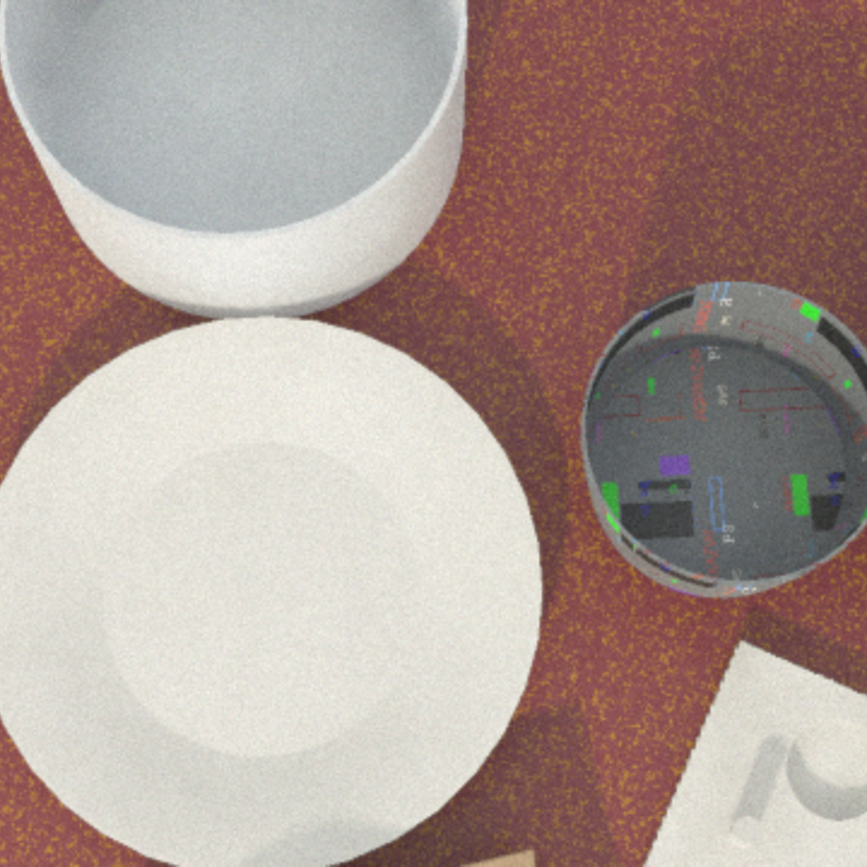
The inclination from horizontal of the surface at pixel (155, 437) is 21°.
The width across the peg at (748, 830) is 11 millimetres.
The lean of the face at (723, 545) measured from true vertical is 90°.
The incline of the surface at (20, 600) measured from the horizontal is 25°.
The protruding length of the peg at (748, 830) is 20 millimetres.
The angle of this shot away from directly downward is 14°.
